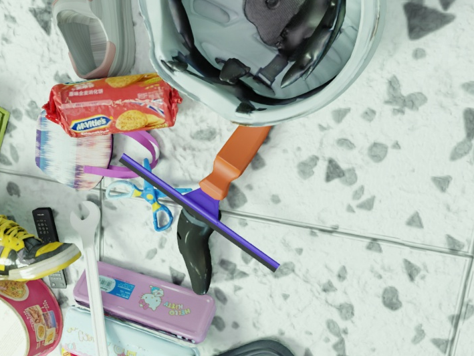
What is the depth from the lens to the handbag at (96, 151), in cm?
86.4
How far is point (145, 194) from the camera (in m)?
0.852
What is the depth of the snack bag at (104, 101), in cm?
79.7
